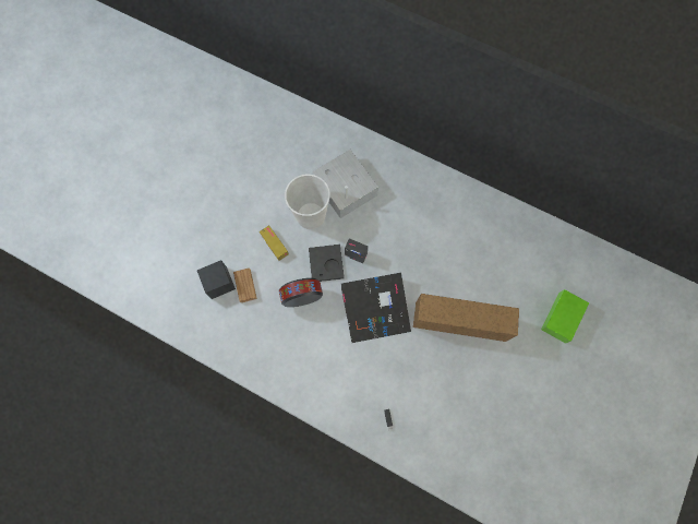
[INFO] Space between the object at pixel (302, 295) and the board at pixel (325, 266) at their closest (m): 0.011
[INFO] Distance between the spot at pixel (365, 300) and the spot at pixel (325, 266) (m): 0.119
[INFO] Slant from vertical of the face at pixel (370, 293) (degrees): 69
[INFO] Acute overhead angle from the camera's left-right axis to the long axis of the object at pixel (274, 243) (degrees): 54
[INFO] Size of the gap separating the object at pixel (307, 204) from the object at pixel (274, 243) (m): 0.053
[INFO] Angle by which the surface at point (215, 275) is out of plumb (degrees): 90
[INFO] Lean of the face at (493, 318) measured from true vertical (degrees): 90
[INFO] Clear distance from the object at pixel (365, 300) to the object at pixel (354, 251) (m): 0.045
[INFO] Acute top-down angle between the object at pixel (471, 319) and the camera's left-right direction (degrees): 9
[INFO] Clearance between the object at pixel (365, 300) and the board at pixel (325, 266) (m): 0.020
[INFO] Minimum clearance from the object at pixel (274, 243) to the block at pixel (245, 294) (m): 0.059
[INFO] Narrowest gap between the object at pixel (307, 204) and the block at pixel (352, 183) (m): 0.014
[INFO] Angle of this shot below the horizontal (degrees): 73
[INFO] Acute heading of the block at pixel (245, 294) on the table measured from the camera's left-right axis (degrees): 75
